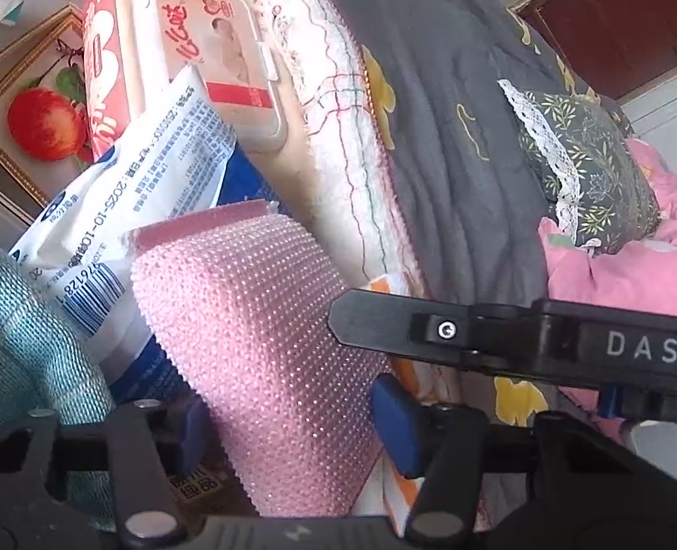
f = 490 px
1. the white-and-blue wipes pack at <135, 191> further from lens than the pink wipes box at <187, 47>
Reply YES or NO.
NO.
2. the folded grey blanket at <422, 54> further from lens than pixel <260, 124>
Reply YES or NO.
YES.
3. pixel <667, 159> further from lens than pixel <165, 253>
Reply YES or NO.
YES.
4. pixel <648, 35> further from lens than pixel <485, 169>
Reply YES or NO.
YES.
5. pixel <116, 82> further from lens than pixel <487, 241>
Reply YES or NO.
NO.
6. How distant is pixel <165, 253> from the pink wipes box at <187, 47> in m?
About 0.147 metres.
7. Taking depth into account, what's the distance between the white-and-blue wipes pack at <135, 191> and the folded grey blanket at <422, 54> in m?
About 0.334 metres.
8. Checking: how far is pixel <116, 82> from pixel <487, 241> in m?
About 0.285 metres.
